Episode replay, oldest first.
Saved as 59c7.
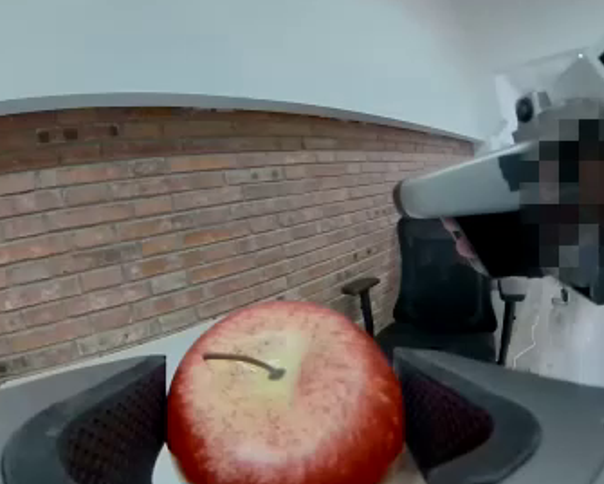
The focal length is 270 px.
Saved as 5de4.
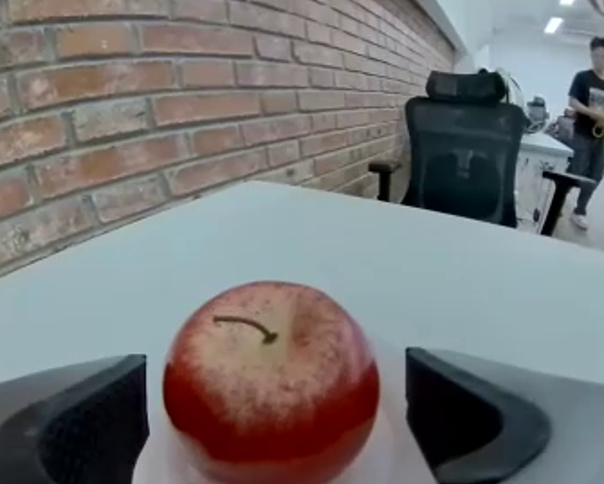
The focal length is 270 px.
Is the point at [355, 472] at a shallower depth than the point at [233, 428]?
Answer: nope
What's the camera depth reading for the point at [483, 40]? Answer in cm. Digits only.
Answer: 207.5
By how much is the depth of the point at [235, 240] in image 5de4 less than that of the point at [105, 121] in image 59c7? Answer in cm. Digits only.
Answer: 28.4
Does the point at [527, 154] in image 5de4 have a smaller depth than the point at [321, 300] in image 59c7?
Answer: nope
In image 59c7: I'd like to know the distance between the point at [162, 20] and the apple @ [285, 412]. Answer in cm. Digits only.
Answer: 87.4
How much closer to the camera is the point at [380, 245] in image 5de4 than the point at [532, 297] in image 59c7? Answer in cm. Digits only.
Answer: 139.4
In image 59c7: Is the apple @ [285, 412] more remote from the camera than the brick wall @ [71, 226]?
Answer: nope
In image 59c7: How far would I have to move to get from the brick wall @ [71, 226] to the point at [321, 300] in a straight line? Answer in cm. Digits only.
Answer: 91.3
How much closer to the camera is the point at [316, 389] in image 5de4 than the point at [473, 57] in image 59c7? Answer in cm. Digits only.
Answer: 221.6
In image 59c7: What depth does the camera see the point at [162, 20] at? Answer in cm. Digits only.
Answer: 54.4
